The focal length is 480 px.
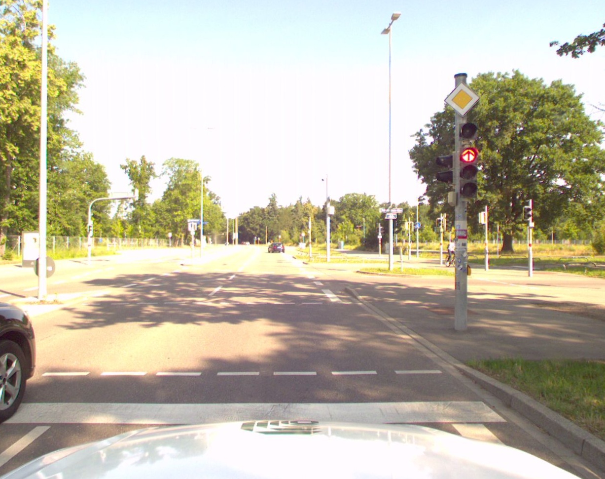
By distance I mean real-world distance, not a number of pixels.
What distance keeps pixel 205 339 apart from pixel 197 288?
8607 mm

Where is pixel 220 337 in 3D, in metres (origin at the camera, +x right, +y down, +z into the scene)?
(-1.35, 1.55, 7.62)

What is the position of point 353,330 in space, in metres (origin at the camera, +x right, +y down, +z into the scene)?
(0.84, 1.52, 8.17)

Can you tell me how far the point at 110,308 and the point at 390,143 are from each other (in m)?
16.8

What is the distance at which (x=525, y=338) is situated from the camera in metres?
7.41

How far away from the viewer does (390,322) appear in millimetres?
8955

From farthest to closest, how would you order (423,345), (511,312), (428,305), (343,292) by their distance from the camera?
1. (343,292)
2. (428,305)
3. (511,312)
4. (423,345)

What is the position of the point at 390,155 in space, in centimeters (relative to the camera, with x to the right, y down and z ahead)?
(424, -404, 2384)

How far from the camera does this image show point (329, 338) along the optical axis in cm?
754

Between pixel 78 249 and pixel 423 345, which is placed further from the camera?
pixel 78 249

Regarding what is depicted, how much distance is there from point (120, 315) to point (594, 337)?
855 centimetres

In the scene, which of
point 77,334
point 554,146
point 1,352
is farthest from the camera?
point 554,146

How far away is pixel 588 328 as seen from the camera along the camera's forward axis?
27.1 ft

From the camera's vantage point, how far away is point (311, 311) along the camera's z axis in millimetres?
10407

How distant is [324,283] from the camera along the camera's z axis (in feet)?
58.1

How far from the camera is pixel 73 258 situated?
1751 inches

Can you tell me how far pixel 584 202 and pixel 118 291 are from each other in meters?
48.3

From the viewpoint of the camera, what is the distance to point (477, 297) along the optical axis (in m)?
12.8

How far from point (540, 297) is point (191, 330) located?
30.5 feet

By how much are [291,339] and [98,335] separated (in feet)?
10.6

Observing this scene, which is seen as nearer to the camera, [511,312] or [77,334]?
[77,334]

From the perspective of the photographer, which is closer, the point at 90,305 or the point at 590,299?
the point at 90,305

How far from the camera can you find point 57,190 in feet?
170
